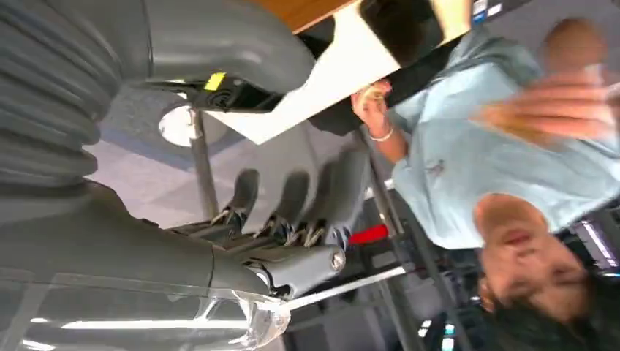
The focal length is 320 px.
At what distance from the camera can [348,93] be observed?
1.936 ft

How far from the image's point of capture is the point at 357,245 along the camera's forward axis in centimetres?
120.6
